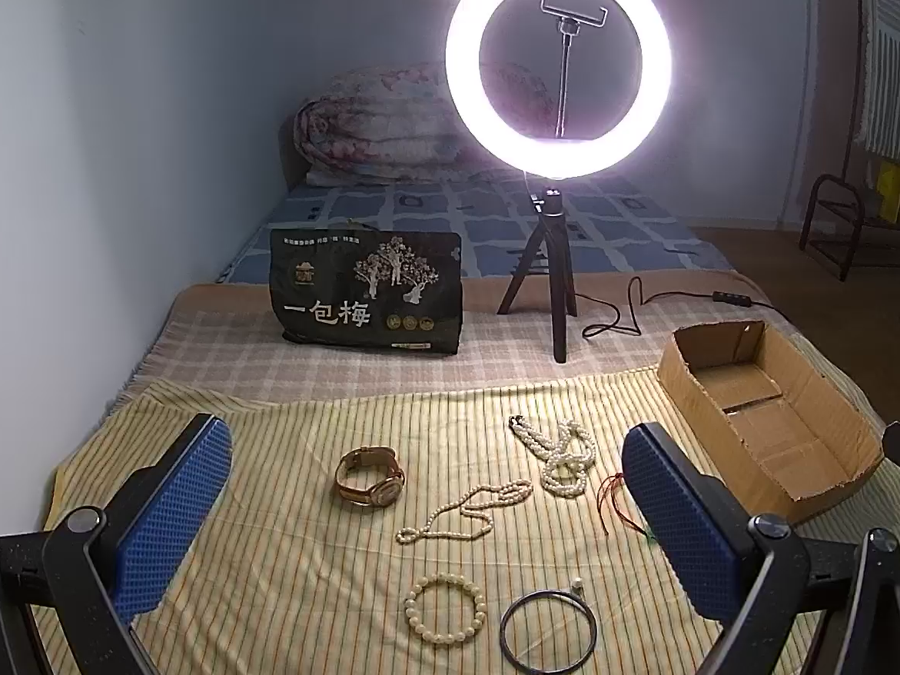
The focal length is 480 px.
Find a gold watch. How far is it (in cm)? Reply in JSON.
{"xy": [369, 479], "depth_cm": 40.7}
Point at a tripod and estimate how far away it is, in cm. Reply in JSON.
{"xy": [556, 294], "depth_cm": 56.6}
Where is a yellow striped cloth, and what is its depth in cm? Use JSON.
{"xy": [283, 671], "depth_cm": 23.9}
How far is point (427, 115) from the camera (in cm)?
121.8
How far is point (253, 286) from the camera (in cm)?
72.4
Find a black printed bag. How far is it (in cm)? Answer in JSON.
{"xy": [367, 302], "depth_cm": 56.7}
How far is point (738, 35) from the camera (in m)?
1.495
